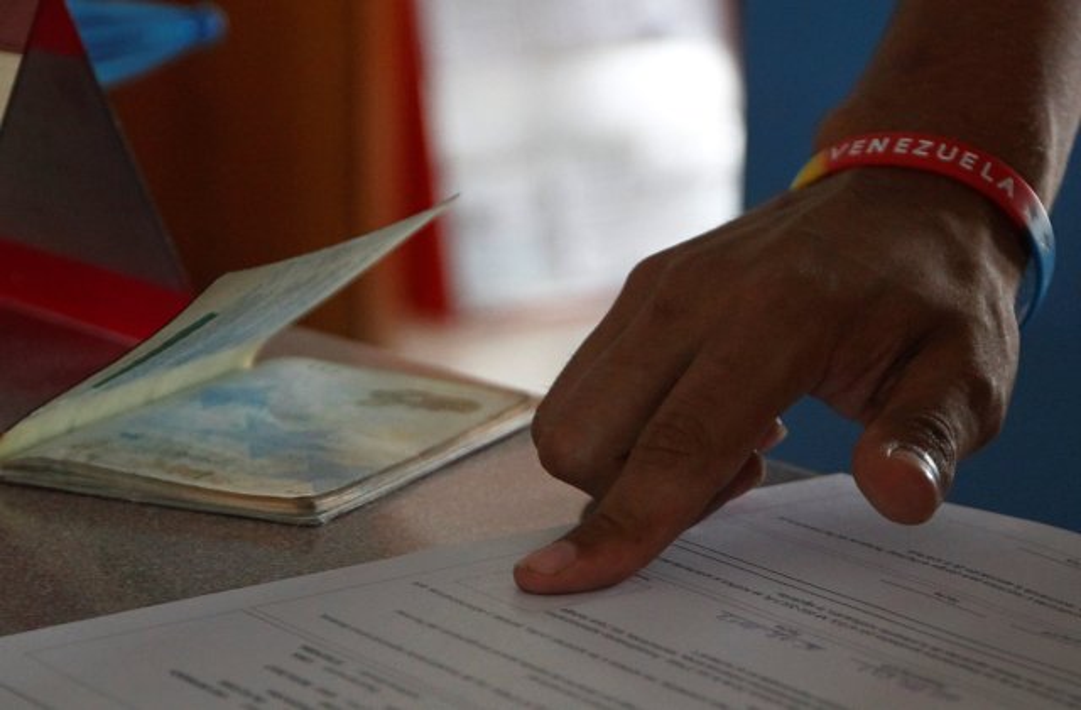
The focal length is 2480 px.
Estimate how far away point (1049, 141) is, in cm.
67.1
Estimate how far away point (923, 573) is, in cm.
56.0
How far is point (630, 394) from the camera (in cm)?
59.3
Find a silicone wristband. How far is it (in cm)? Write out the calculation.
Position in the image: (965, 173)
Edges: (847, 139), (1053, 244)
Span in pixels = √((1053 − 847)² + (244 − 139)²) = 231 px
Physical span ≈ 6.0 cm
Distance from the camera = focal length × physical span / span in pixels = 2480 × 6.0 / 231 = 64.4 cm
